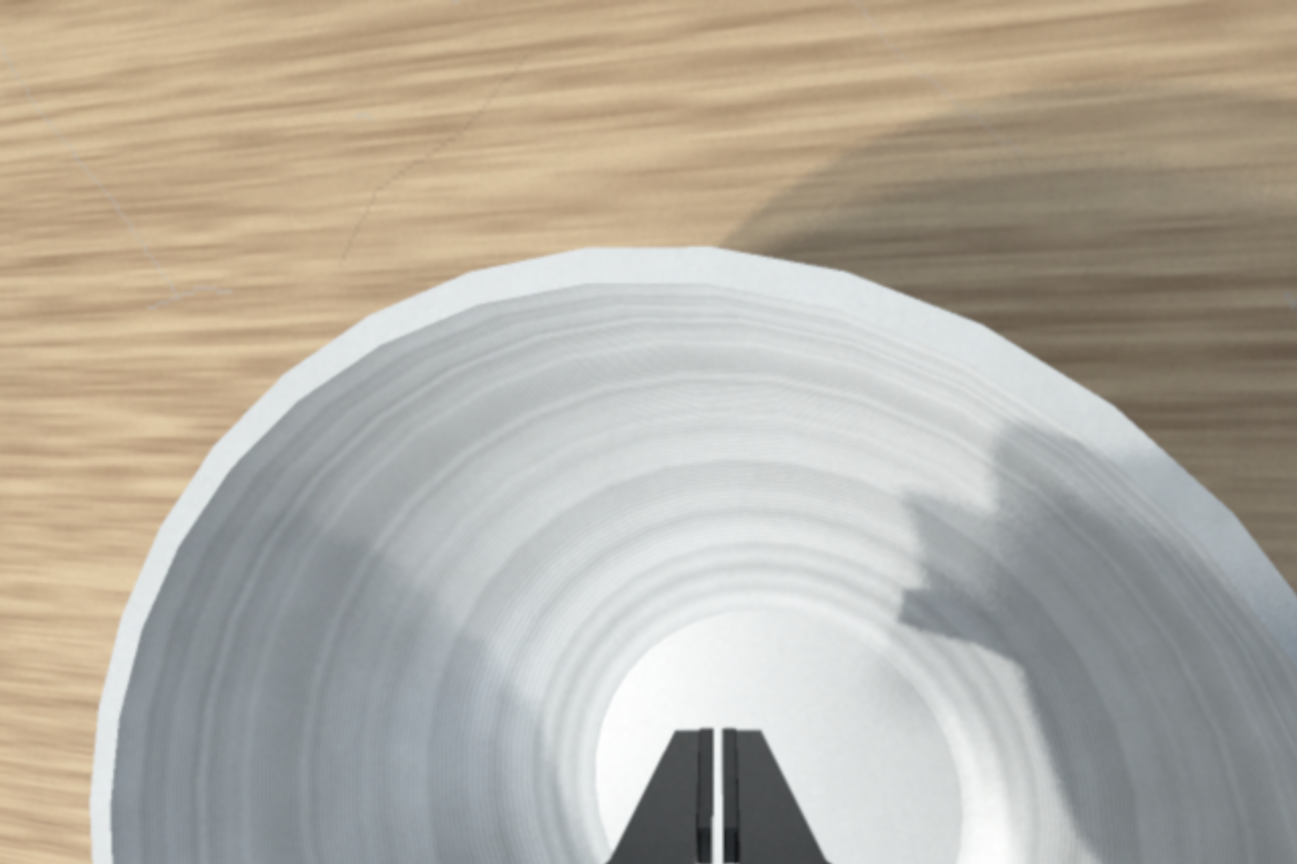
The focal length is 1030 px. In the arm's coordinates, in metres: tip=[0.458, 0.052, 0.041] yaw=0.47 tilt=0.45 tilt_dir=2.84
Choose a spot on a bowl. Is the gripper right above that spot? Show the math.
Bowl: at (725, 557)
Spot straight below the gripper: (786, 681)
Gap right in the picture ≈ -0.008 m
Gap up in the picture ≈ 0.017 m
Picture right, in the arm's axes = (cos(yaw), sin(yaw)) = (cos(0.47), sin(0.47)) = (0.892, 0.453)
Picture up, in the arm's axes = (-sin(yaw), cos(yaw)) = (-0.453, 0.892)
Move = gap right · picture right + gap up · picture up = -0.008 · (0.892, 0.453) + 0.017 · (-0.453, 0.892) = (-0.015, 0.012) m
New position = tip + move = (0.458, 0.052) + (-0.015, 0.012) = (0.443, 0.064) m
Length of the move = √((-0.015)² + 0.012²) = 0.019 m
Lined up (within 0.02 m)? 0.019 < 0.02, so yes
